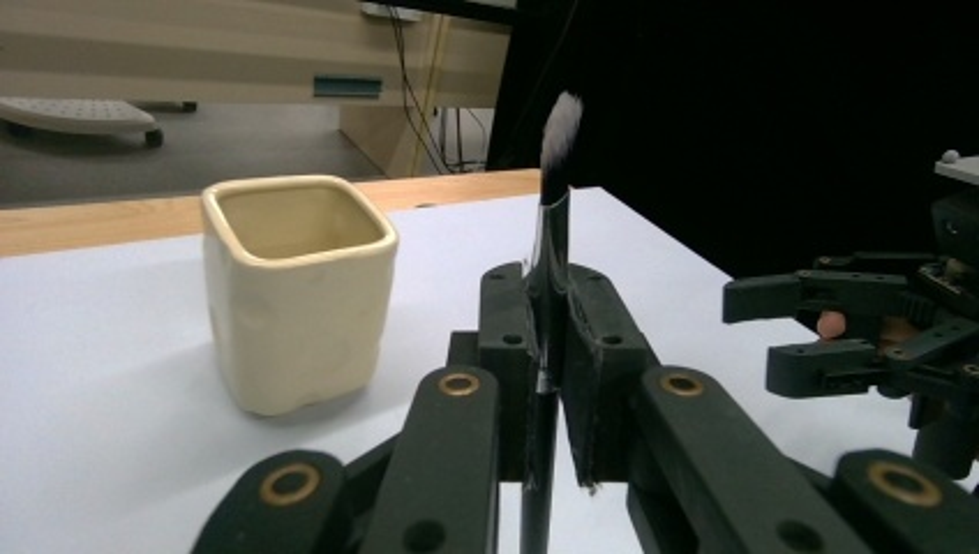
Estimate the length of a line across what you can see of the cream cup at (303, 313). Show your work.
True size ≈ 12.7 cm
Opposite edges: (297, 175), (308, 403)
Size in the image = √((308 − 297)² + (403 − 175)²) = 228 px
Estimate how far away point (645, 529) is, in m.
0.072
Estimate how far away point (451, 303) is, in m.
0.398
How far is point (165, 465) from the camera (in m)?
0.241
